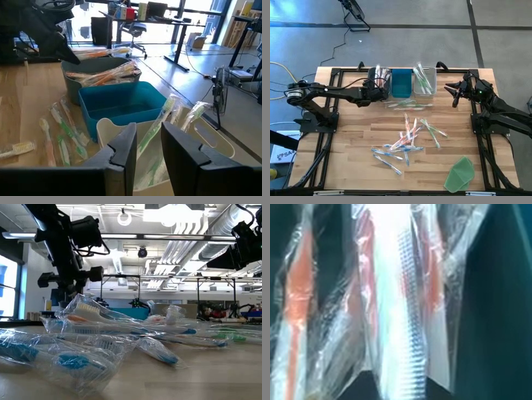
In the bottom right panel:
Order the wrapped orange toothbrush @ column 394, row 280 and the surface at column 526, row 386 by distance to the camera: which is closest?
wrapped orange toothbrush @ column 394, row 280
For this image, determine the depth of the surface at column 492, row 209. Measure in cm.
21.1
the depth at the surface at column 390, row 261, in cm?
11.4
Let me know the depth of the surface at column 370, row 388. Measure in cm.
8.9
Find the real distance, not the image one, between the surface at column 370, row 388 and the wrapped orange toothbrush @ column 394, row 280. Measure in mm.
33
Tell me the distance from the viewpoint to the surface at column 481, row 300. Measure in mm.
222
